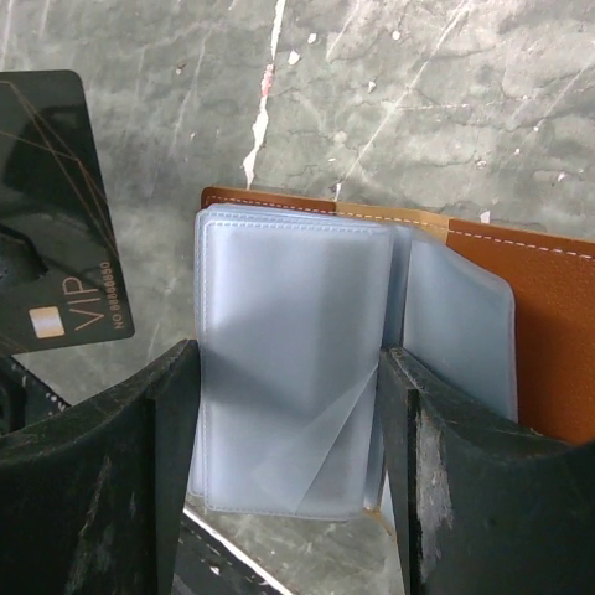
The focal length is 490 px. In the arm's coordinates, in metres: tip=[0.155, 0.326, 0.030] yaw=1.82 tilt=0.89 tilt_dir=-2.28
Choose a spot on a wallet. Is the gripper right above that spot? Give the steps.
Wallet: pixel (304, 291)
Where the gripper would land: (301, 349)
Gap right in the picture ≈ 0.005 m
Gap up in the picture ≈ 0.018 m
Picture right, in the arm's axes = (cos(yaw), sin(yaw)) = (cos(1.82), sin(1.82)) = (-0.247, 0.969)
Picture up, in the arm's axes = (-sin(yaw), cos(yaw)) = (-0.969, -0.247)
Move = gap right × picture right + gap up × picture up = 0.005 × (-0.247, 0.969) + 0.018 × (-0.969, -0.247) = (-0.019, 0.000) m
New position = tip + move = (0.155, 0.326) + (-0.019, 0.000) = (0.136, 0.326) m
Length of the move = √((-0.019)² + 0.000²) = 0.019 m
Lined up (within 0.02 m)? 0.019 < 0.02, so yes
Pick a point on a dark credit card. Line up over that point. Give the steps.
Dark credit card: pixel (0, 145)
Where the gripper would land: (301, 349)
Gap right in the picture ≈ -0.061 m
Gap up in the picture ≈ 0.059 m
Picture right, in the arm's axes = (cos(yaw), sin(yaw)) = (cos(1.82), sin(1.82)) = (-0.247, 0.969)
Picture up, in the arm's axes = (-sin(yaw), cos(yaw)) = (-0.969, -0.247)
Move = gap right × picture right + gap up × picture up = -0.061 × (-0.247, 0.969) + 0.059 × (-0.969, -0.247) = (-0.042, -0.074) m
New position = tip + move = (0.155, 0.326) + (-0.042, -0.074) = (0.113, 0.252) m
Length of the move = √((-0.042)² + (-0.074)²) = 0.085 m
Lined up already (within 0.02 m)? 0.085 ≥ 0.02, so no
